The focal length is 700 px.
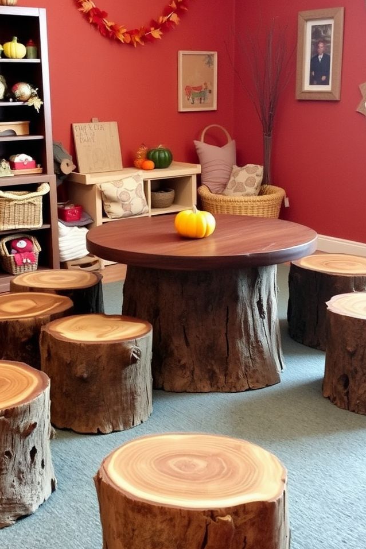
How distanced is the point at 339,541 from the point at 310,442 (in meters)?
0.60

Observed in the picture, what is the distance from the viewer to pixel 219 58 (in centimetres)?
600

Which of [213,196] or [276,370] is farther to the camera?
[213,196]

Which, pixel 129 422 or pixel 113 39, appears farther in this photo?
pixel 113 39

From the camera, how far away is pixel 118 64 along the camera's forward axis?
212 inches

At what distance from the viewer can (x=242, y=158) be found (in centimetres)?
625

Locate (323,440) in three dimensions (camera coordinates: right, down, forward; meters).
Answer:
(0.53, 0.62, 2.71)

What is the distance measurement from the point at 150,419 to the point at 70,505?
2.01 ft

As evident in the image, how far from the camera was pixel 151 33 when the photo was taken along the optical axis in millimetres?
5470

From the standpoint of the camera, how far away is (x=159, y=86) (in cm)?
569

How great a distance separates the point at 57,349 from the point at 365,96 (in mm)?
3392

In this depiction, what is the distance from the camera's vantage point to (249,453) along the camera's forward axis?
186 cm

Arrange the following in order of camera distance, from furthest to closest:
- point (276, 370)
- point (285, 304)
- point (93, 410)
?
1. point (285, 304)
2. point (276, 370)
3. point (93, 410)

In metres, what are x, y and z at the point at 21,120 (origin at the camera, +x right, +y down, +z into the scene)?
(-1.12, -1.06, 4.79)

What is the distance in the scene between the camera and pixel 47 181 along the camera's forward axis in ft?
15.6

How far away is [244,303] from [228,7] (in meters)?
3.79

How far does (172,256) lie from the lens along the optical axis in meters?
2.79

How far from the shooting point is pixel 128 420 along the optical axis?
9.14ft

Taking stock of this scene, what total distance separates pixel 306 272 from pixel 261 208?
6.55 feet

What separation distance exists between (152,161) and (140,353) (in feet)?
9.96

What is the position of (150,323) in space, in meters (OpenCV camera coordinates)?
(-0.14, 0.20, 2.96)

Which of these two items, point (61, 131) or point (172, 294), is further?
point (61, 131)

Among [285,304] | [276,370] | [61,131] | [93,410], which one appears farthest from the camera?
[61,131]
